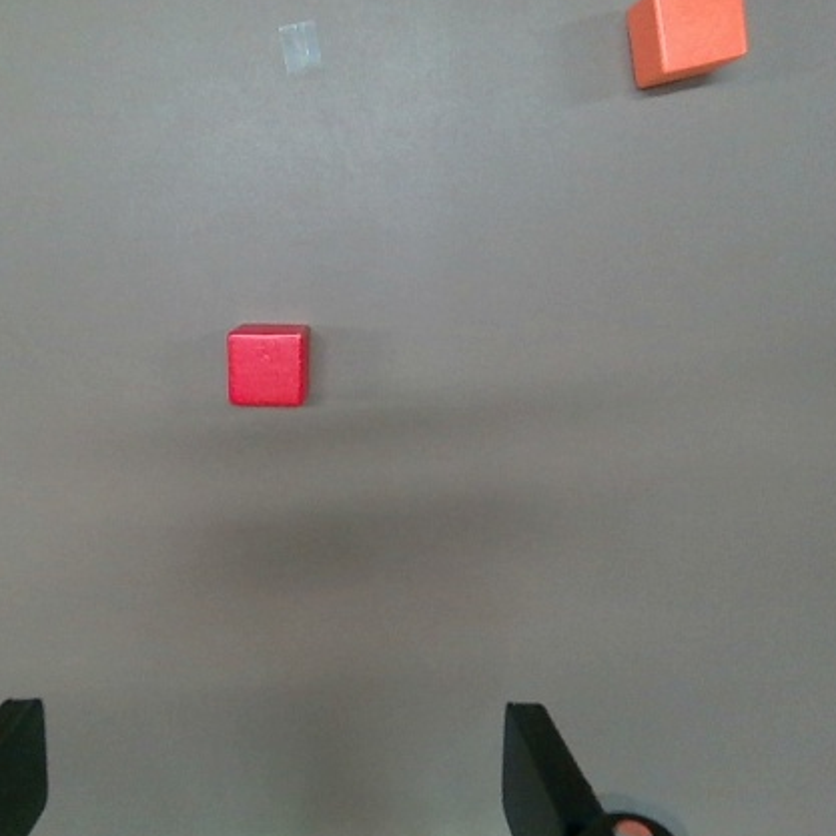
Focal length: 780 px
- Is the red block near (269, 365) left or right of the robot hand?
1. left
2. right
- 1
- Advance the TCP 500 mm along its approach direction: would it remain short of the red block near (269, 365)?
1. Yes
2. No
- 2
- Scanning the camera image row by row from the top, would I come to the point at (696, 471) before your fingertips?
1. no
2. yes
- 2
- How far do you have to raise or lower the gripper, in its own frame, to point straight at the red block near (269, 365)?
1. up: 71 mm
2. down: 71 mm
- 1
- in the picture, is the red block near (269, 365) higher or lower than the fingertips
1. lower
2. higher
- 2
